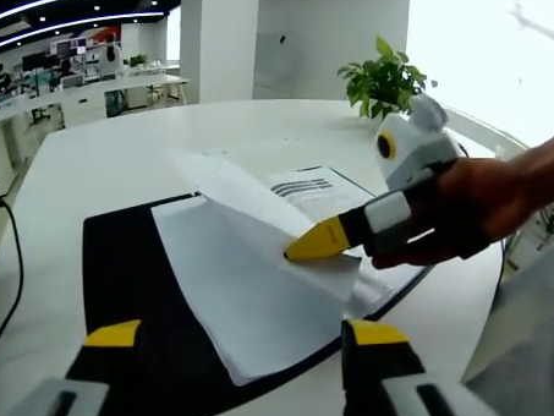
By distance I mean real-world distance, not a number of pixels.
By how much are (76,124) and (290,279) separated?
229.6 cm

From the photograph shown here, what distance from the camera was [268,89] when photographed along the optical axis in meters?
3.446

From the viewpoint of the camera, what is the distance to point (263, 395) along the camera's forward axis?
170mm

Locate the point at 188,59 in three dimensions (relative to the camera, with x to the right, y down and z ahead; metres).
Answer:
(-0.975, -1.745, 2.516)

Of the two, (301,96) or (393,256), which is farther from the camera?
(301,96)

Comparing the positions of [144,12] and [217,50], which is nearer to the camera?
[217,50]

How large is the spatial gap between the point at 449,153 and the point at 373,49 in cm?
273.8

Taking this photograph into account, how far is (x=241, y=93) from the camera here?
114.67 inches

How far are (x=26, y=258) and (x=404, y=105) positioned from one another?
104.4 centimetres

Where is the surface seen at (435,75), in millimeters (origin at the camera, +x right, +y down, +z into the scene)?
(1573, -1241, 1884)

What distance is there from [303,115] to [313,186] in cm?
64.0

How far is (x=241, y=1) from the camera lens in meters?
2.214

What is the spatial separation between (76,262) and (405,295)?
411 millimetres

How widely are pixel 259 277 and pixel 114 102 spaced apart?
456.7 centimetres

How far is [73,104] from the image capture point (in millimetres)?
1517

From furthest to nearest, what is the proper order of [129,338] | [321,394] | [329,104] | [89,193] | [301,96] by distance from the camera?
[301,96] > [329,104] > [89,193] > [321,394] > [129,338]

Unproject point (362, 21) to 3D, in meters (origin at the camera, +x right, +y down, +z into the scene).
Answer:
(1.005, -1.994, 2.147)

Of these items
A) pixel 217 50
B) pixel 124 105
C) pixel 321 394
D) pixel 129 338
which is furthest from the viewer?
pixel 124 105

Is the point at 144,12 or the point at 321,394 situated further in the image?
the point at 144,12

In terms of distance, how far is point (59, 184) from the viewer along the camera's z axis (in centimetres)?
38.6

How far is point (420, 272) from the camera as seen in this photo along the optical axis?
30.6cm

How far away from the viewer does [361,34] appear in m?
2.224

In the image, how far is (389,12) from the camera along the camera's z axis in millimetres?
1899
